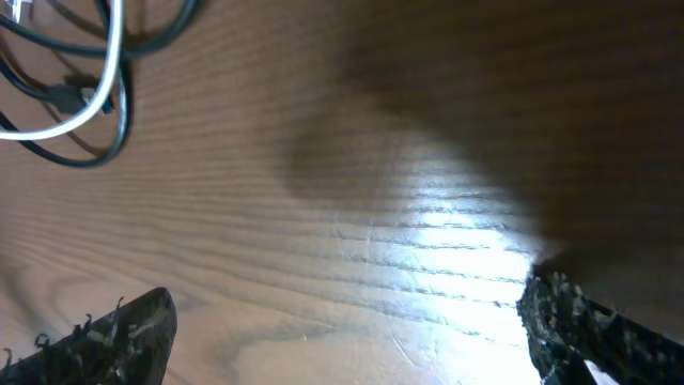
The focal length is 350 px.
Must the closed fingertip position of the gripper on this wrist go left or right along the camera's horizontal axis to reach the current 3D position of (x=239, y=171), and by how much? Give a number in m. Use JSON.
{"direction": "left", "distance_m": 0.038}

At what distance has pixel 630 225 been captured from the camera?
79mm

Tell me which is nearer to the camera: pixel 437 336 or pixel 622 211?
pixel 622 211

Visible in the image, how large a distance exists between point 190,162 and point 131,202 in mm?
59

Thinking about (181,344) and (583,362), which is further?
(181,344)

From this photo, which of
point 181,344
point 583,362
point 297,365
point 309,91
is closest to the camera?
point 583,362

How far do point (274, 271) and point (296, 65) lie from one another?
8.1 cm

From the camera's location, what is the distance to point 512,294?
98mm

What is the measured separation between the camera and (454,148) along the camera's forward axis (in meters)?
0.092

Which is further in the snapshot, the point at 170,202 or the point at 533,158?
the point at 170,202

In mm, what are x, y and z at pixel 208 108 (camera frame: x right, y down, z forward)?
(-49, -31, 130)

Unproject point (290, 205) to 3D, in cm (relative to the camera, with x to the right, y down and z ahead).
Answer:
(-1.8, 0.5, 12.6)

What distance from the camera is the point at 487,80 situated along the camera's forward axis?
0.273 ft

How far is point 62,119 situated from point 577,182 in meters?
0.234

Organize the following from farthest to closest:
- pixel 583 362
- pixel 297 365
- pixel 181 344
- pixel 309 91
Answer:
1. pixel 181 344
2. pixel 297 365
3. pixel 309 91
4. pixel 583 362

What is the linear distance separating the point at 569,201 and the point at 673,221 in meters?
0.020

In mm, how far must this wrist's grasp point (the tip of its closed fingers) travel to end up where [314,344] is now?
59

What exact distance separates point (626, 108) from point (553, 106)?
0.013 metres

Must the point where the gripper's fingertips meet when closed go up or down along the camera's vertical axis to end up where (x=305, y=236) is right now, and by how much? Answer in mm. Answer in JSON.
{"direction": "up", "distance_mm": 18}

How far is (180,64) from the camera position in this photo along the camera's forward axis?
0.130 metres

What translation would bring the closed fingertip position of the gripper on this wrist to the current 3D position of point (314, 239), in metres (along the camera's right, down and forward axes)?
(-0.009, -0.017, 0.031)

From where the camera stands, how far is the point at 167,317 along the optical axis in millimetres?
92

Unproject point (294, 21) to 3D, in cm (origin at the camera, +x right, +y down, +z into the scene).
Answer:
(-1.3, -5.0, 10.2)

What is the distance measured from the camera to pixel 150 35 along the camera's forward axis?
0.435ft

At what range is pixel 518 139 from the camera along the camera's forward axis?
8.4cm

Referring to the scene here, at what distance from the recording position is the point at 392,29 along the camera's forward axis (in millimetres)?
90

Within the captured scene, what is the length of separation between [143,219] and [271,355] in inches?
3.74
